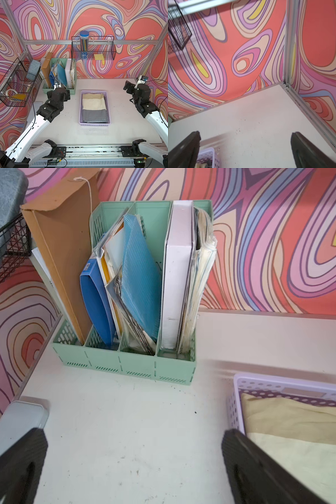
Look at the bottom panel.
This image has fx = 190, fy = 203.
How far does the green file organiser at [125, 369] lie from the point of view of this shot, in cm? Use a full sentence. From the lens, the green file organiser at [125, 369] is about 42.9 cm away.
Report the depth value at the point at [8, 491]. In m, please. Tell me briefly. The point at [8, 491] is at a depth of 0.063 m.
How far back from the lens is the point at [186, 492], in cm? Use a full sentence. From the lens, the point at [186, 492] is about 33.0 cm away.
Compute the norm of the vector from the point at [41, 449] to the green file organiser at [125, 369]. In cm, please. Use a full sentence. The Euclidean distance from the point at [41, 449] to the green file organiser at [125, 369] measures 34.7 cm.
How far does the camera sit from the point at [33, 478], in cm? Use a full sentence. The camera sees the point at [33, 478] at a depth of 7.7 cm.
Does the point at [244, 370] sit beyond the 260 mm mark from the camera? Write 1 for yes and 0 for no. 1
